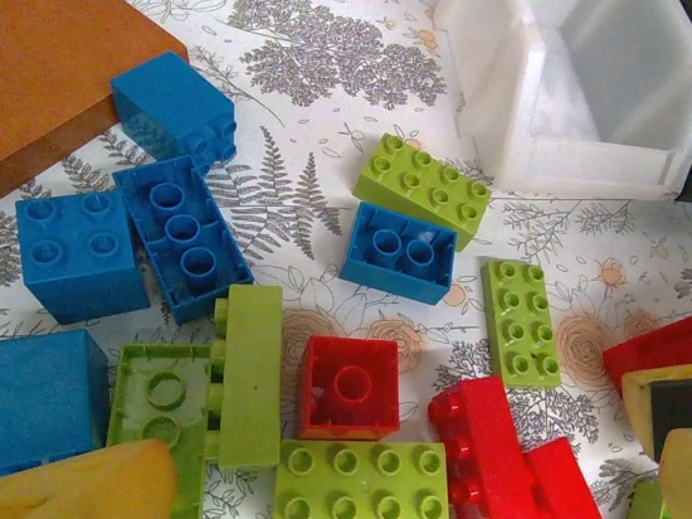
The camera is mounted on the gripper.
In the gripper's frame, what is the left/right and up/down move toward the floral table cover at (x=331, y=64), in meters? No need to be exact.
0.05 meters to the left and 0.06 meters up
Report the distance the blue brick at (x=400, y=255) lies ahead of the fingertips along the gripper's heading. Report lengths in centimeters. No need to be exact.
14 centimeters
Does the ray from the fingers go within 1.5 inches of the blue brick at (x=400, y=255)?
yes
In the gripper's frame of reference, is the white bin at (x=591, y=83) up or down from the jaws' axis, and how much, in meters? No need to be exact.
0.05 meters up
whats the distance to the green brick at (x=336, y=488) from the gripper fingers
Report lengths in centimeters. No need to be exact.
9 centimeters
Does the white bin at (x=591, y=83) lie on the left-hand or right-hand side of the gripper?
right
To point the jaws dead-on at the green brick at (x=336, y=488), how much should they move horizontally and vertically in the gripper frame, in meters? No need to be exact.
0.03 meters to the left and 0.07 meters down
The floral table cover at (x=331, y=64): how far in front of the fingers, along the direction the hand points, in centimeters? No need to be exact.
24 centimeters
